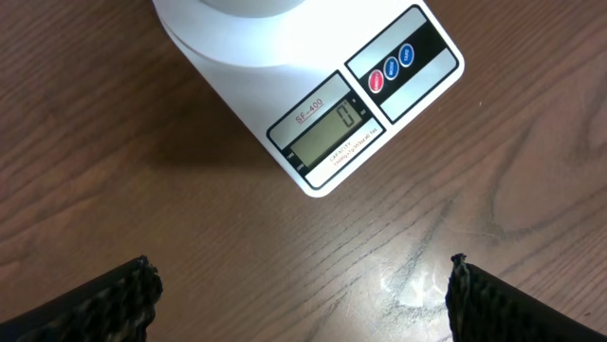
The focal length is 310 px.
Prompt: Does the display at (338, 123) need to move down or up in the image so that it reaches the scale at (327, 69)?
1. down 2. up
Response: 2. up

Prompt: width of the display at (338, 123) more than 4 centimeters?
1. Yes 2. No
Response: 2. No

